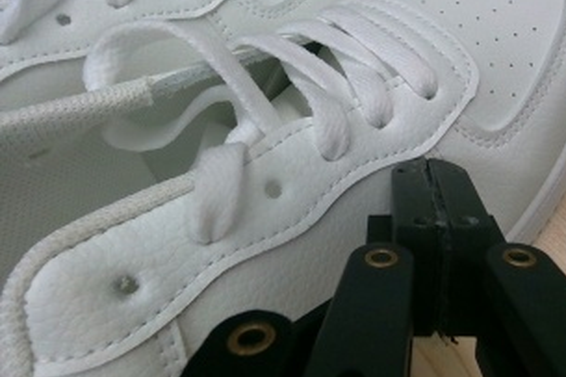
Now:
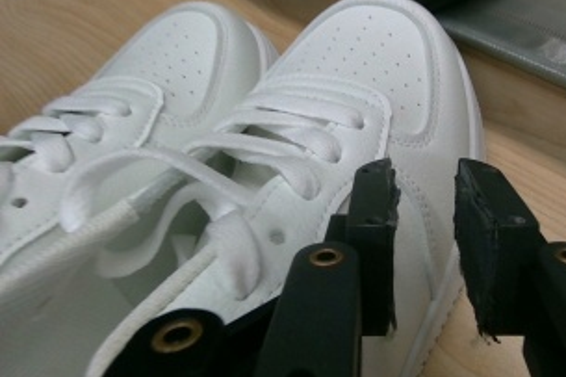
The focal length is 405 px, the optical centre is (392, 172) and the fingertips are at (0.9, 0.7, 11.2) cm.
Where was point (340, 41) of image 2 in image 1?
out of view
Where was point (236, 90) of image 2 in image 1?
out of view
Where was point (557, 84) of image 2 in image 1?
out of view
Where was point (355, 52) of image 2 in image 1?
[474, 0]
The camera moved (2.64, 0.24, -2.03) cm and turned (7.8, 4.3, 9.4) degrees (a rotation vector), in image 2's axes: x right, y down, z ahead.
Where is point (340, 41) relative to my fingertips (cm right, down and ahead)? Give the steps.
Match in image 1: out of view, so can't triangulate
Estimated depth ≈ 16.5 cm
Right of the camera = (x - centre x) × depth / focal length = (340 - 392) × 16.5 / 405 = -2.1 cm
Down from the camera = (y - centre y) × depth / focal length = (41 - 172) × 16.5 / 405 = -5.3 cm
From the fingertips = (right, down, depth) - fingertips = (-2.1, -5.3, 16.5) - (0.9, 0.7, 11.2) = (-3.0, -6.0, 5.3) cm
Would the fingertips close on that exact spot? no
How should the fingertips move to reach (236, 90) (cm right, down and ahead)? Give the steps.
Match in image 1: out of view, so can't triangulate
Estimated depth ≈ 18.6 cm
Right of the camera = (x - centre x) × depth / focal length = (236 - 392) × 18.6 / 405 = -7.2 cm
Down from the camera = (y - centre y) × depth / focal length = (90 - 172) × 18.6 / 405 = -3.8 cm
From the fingertips = (right, down, depth) - fingertips = (-7.2, -3.8, 18.6) - (0.9, 0.7, 11.2) = (-8.1, -4.5, 7.4) cm
Would the fingertips close on that exact spot? no
